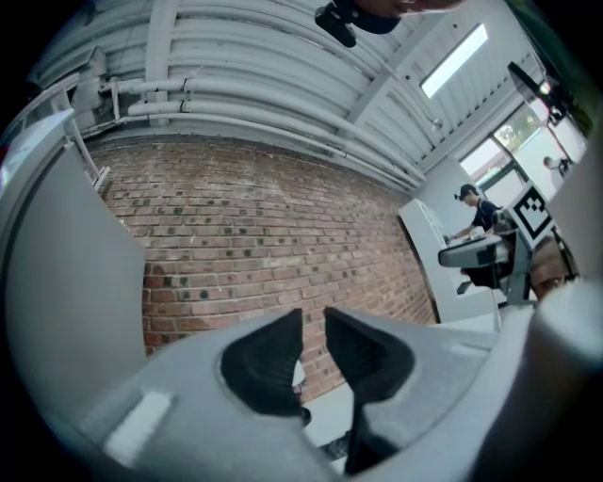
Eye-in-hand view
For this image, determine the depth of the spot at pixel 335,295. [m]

0.742 meters.

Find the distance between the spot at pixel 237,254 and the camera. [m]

0.618 meters.

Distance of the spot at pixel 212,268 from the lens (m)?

0.540 meters.

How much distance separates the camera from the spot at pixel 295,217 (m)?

0.863 meters.

